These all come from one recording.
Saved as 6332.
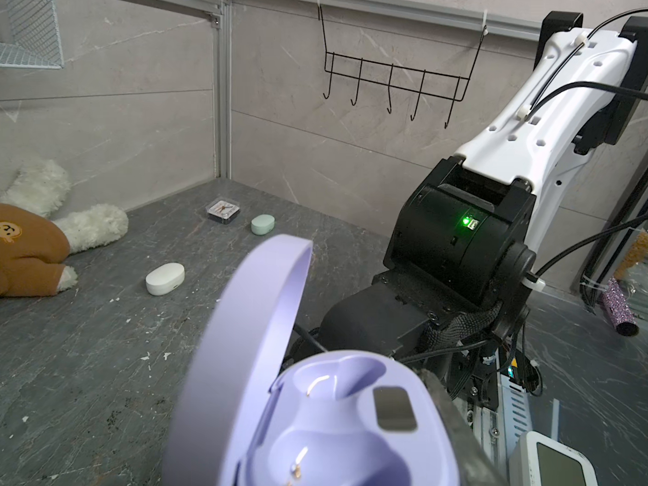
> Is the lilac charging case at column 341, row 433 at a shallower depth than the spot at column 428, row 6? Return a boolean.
true
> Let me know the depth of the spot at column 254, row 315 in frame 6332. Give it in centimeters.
6.6
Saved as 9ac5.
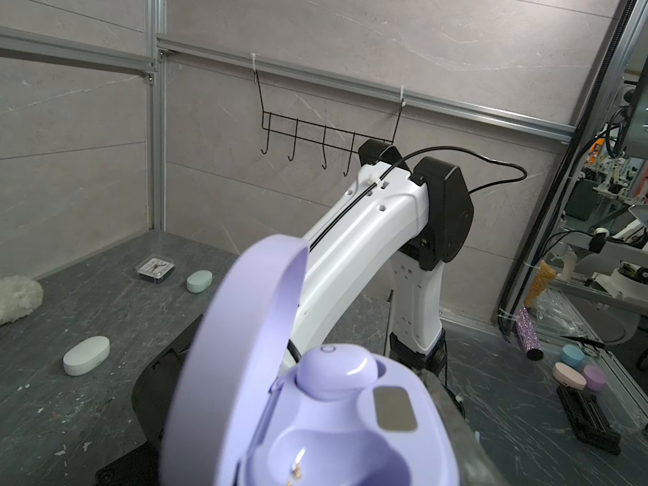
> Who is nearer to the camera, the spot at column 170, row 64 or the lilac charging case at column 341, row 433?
lilac charging case at column 341, row 433
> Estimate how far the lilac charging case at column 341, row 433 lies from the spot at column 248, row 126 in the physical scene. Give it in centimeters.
84.0
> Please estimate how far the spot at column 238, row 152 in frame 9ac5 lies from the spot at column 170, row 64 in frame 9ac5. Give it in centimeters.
26.7
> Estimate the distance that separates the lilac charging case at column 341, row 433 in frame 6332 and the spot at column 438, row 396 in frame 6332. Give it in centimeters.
2.7
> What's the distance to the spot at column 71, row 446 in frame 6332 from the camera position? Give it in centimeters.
35.6
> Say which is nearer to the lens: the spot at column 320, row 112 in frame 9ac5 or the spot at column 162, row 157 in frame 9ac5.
spot at column 320, row 112 in frame 9ac5
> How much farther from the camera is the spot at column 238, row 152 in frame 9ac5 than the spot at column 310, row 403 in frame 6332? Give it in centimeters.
77.2
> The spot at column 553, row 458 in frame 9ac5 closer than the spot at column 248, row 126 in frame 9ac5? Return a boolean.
true
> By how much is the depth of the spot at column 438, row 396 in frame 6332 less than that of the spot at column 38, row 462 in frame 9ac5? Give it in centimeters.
33.9
